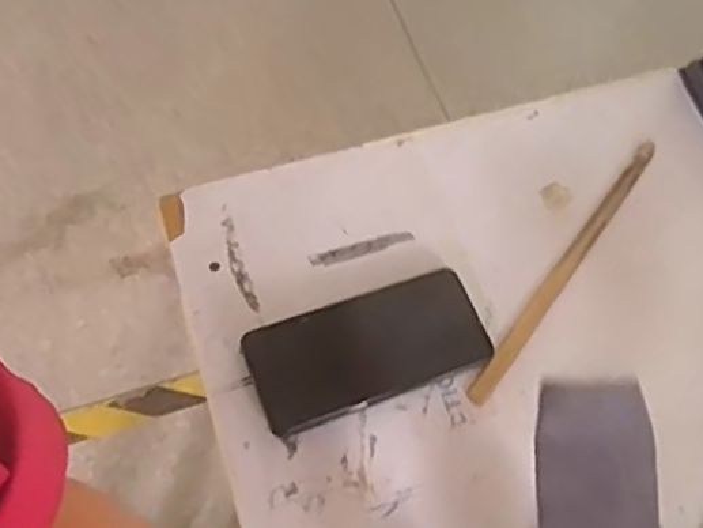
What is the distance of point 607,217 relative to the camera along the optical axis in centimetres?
62.8

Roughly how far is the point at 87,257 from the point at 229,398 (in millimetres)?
984

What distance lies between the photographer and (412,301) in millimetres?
584

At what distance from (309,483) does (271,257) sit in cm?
17.1

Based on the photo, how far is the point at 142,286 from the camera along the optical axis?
4.702 feet

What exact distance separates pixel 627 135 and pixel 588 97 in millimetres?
48

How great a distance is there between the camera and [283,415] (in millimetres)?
545

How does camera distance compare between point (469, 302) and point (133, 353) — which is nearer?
point (469, 302)

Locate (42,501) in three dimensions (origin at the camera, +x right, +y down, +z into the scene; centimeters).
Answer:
(-13.3, 10.3, 34.9)

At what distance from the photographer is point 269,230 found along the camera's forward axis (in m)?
0.61

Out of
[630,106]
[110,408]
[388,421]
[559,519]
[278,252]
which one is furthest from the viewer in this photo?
[110,408]

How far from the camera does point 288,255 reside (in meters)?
0.61

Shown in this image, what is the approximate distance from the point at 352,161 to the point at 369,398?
7.66 inches

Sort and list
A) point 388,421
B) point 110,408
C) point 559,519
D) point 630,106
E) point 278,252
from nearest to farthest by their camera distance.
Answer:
point 559,519 < point 388,421 < point 278,252 < point 630,106 < point 110,408

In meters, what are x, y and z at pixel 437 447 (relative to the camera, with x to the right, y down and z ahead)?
(0.059, 0.125, 0.546)

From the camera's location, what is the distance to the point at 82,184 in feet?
5.07

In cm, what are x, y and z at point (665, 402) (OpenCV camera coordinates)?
(22.3, 9.8, 56.3)

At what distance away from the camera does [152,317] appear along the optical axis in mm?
1405

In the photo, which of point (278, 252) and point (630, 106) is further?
point (630, 106)

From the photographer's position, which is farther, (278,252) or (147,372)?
(147,372)

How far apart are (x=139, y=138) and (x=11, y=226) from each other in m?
0.29

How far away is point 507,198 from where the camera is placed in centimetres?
63.6

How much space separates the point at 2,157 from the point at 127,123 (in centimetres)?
26.5
